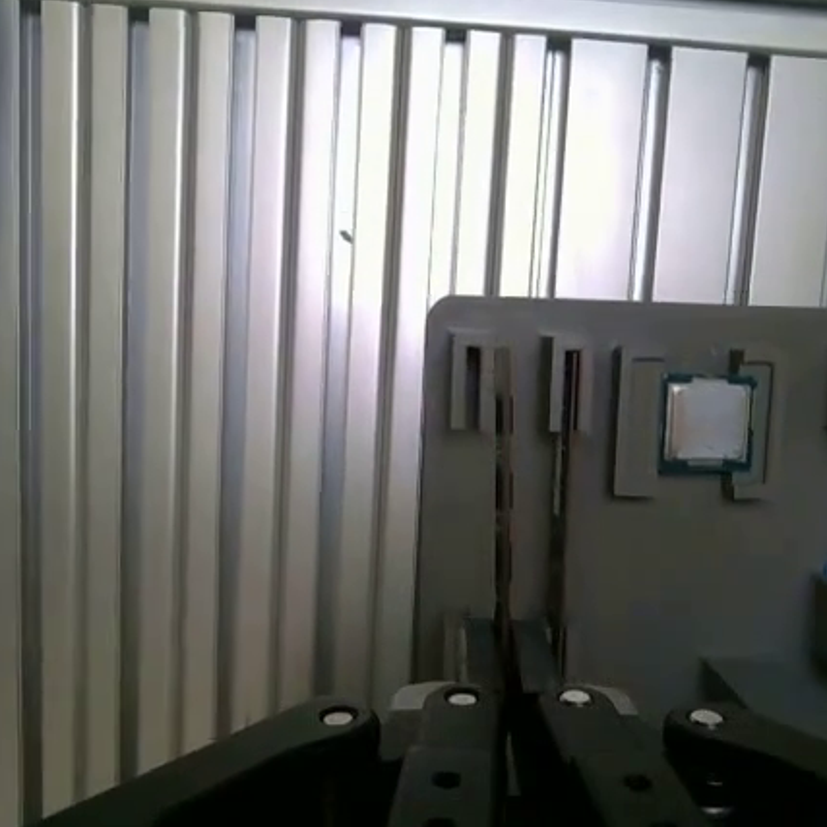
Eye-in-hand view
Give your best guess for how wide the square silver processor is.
3.2 cm.
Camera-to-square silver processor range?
28.7 cm.
